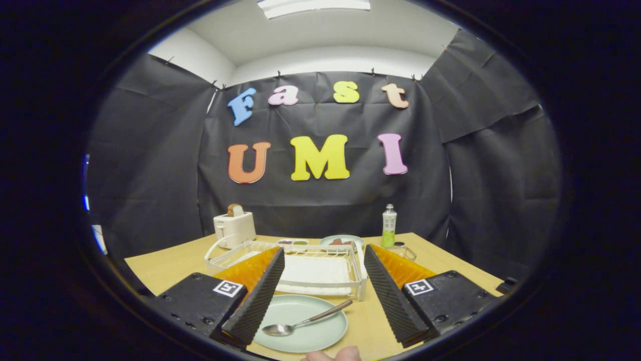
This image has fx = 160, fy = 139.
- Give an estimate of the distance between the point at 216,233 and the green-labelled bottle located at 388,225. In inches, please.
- approx 28.6 inches
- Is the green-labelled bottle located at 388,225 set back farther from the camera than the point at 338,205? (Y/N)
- N
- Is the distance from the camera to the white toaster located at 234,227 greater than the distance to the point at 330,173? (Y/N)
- N
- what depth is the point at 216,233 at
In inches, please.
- Around 21.0 inches.
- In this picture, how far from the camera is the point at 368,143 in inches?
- It's 38.7 inches away.
